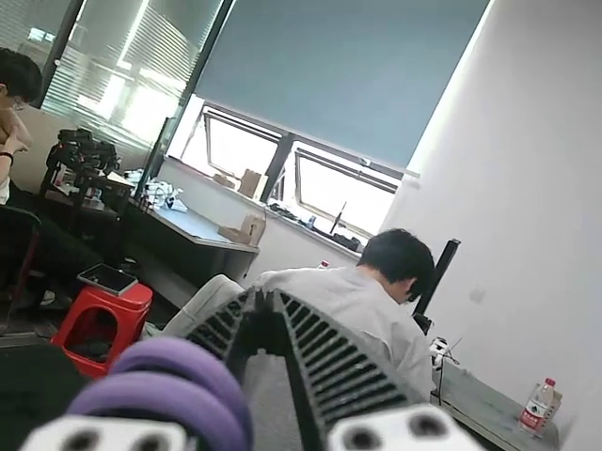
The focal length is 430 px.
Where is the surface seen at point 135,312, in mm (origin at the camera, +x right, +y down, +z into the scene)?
(-637, 365, 1708)

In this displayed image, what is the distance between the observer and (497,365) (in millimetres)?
1861

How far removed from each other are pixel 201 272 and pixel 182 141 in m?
1.211

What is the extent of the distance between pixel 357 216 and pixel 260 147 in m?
0.873

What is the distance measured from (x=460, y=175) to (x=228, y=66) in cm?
186.2

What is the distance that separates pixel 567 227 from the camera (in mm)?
1835

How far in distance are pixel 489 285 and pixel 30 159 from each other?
7.535ft

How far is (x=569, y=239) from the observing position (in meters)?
1.822

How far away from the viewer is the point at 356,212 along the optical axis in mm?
2397

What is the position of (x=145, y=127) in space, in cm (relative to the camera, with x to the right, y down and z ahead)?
(-110.5, -69.5, 314.7)

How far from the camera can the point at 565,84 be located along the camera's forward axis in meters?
1.957

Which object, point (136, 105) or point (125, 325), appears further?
point (136, 105)

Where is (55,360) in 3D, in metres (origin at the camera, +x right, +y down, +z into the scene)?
(-0.421, 0.244, 0.748)

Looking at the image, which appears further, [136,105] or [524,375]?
[136,105]

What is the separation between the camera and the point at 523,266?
188.9 centimetres

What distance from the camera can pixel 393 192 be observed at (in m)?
2.288

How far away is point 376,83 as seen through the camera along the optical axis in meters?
2.463

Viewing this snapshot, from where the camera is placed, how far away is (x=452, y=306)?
2.002m

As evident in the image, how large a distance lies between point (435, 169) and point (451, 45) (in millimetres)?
685

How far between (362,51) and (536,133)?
3.621 feet

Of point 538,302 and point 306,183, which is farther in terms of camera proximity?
point 306,183
